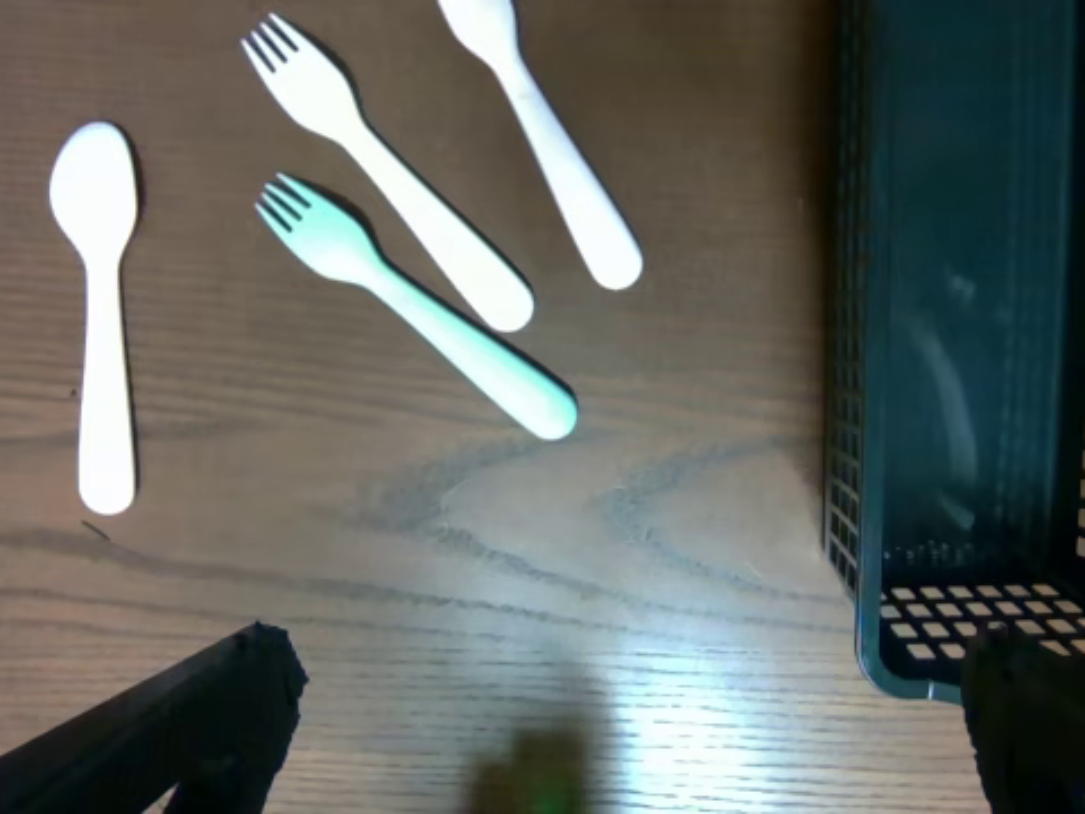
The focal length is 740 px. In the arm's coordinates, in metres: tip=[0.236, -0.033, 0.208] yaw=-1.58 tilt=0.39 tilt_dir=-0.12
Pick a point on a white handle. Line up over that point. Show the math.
White handle: pixel (478, 272)
Going straight down, the gripper lands at: (597, 449)
Error right in the picture ≈ -0.050 m
Error up in the picture ≈ 0.074 m
Picture right, in the arm's axes = (cos(yaw), sin(yaw)) = (cos(-1.58), sin(-1.58)) = (-0.009, -1.000)
Picture up, in the arm's axes = (-sin(yaw), cos(yaw)) = (1.000, -0.009)
Move = error right × picture right + error up × picture up = -0.050 × (-0.009, -1.000) + 0.074 × (1.000, -0.009) = (0.074, 0.049) m
Goal = tip + move = (0.236, -0.033) + (0.074, 0.049) = (0.310, 0.016) m
Length of the move = √(0.074² + 0.049²) = 0.089 m
Lined up to begin with (within 0.02 m)? 0.089 ≥ 0.02, so no
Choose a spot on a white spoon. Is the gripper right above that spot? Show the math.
White spoon: pixel (91, 179)
Going straight down, the gripper lands at: (597, 449)
Error right in the picture ≈ -0.206 m
Error up in the picture ≈ 0.109 m
Picture right, in the arm's axes = (cos(yaw), sin(yaw)) = (cos(-1.58), sin(-1.58)) = (-0.009, -1.000)
Picture up, in the arm's axes = (-sin(yaw), cos(yaw)) = (1.000, -0.009)
Move = error right × picture right + error up × picture up = -0.206 × (-0.009, -1.000) + 0.109 × (1.000, -0.009) = (0.111, 0.205) m
Goal = tip + move = (0.236, -0.033) + (0.111, 0.205) = (0.347, 0.172) m
Length of the move = √(0.111² + 0.205²) = 0.233 m
Lined up (within 0.02 m)? 0.233 ≥ 0.02, so no
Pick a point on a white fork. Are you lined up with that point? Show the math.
White fork: pixel (297, 71)
Going straight down, the gripper lands at: (597, 449)
Error right in the picture ≈ -0.121 m
Error up in the picture ≈ 0.152 m
Picture right, in the arm's axes = (cos(yaw), sin(yaw)) = (cos(-1.58), sin(-1.58)) = (-0.009, -1.000)
Picture up, in the arm's axes = (-sin(yaw), cos(yaw)) = (1.000, -0.009)
Move = error right × picture right + error up × picture up = -0.121 × (-0.009, -1.000) + 0.152 × (1.000, -0.009) = (0.153, 0.120) m
Goal = tip + move = (0.236, -0.033) + (0.153, 0.120) = (0.389, 0.087) m
Length of the move = √(0.153² + 0.120²) = 0.194 m
Lined up (within 0.02 m)? 0.194 ≥ 0.02, so no
